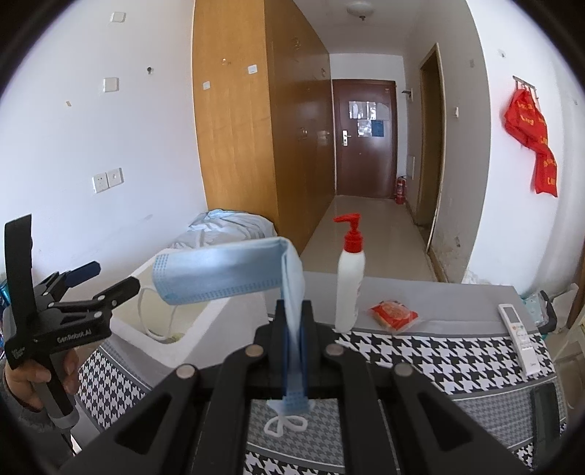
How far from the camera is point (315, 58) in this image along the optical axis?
1907 millimetres

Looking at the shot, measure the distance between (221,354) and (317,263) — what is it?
5.742 ft

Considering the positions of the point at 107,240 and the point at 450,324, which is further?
the point at 107,240

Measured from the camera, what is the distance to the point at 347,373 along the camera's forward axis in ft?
0.215

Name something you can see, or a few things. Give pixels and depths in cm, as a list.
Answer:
- pale blue pleated face mask [234, 272]: 12.2 cm

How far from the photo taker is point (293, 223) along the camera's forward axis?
70.04 inches

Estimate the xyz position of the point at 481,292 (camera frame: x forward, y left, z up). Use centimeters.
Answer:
(38.5, -45.0, -10.4)

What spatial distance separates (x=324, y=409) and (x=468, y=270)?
136.2 cm

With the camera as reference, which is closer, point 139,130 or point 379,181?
point 139,130

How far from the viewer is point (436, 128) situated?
1.866 metres

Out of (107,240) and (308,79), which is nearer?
(107,240)

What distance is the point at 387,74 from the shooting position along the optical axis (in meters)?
2.508

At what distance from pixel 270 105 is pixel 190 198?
82.4 centimetres

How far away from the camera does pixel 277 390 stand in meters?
0.064

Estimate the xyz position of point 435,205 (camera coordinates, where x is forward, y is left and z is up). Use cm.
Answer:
(228.1, -172.0, 51.6)

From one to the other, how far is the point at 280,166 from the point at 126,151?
97.1 cm

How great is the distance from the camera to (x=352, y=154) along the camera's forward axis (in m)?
3.368

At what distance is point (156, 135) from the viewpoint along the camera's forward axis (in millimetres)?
1030
